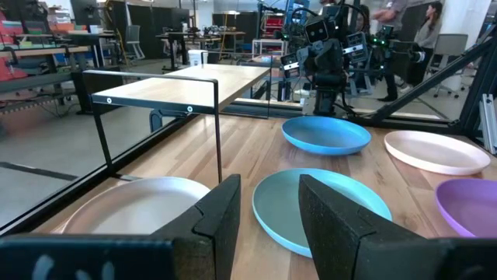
**Question:** Give the two-axis move, ignoring depth, that centers the gripper on the sage green plate at (281, 203). Give it in centimetres.
**Answer:** Correction is 3.5 cm to the right and 15.8 cm down.

**Question:** Depth of the sage green plate at (281, 203) from the viewer, in centimetres?
**Answer:** It's roughly 37.2 cm from the lens.

